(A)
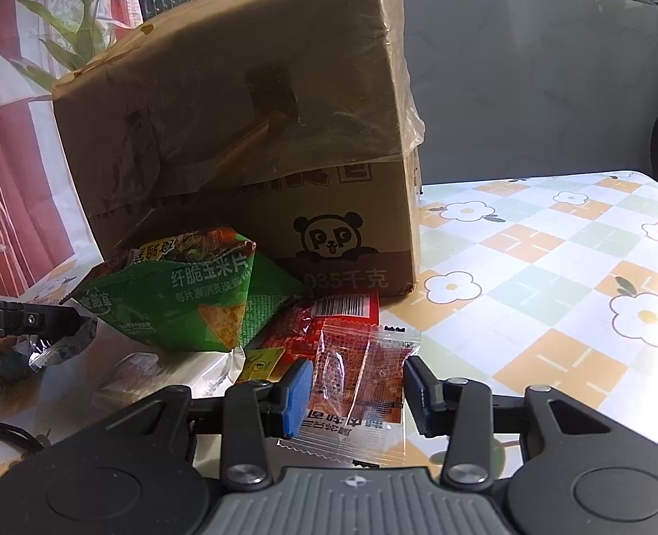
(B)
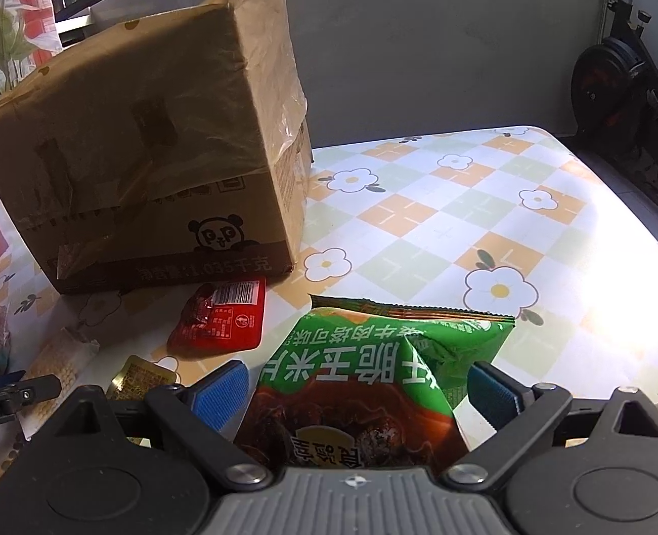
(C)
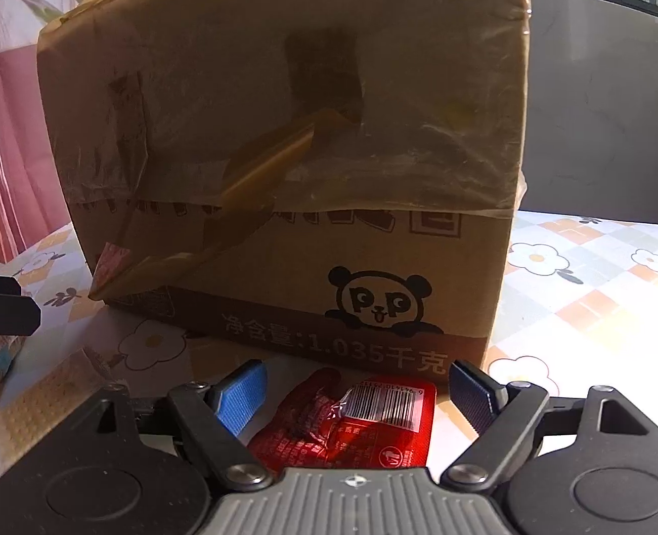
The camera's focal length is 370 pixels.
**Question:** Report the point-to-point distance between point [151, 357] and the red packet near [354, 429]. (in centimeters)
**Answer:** 14.7

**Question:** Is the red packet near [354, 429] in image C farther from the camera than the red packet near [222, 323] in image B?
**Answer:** No

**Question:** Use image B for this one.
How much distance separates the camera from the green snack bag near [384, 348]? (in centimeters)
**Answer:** 11.4

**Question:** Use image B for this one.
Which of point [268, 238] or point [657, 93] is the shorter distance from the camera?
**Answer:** point [268, 238]

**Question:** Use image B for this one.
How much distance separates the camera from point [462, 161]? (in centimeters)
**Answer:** 41.7

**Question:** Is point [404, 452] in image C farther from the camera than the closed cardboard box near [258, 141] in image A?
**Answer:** No

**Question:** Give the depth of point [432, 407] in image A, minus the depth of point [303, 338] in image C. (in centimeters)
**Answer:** -10.8

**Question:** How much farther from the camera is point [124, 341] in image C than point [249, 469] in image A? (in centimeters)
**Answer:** 18.2

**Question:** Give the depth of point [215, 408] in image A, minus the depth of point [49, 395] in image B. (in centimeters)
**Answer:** -13.2

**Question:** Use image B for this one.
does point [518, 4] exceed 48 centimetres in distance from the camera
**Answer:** Yes

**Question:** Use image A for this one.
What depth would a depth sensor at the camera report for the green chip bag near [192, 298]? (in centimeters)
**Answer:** 18.7

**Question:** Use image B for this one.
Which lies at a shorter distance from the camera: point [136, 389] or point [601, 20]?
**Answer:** point [136, 389]

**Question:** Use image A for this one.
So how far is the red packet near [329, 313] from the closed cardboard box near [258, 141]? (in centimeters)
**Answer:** 11.6

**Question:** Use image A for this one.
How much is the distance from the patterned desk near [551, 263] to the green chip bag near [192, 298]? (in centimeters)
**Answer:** 24.9

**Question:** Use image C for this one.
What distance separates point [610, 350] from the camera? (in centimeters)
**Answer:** 18.0

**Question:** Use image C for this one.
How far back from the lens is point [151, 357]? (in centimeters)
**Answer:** 22.4

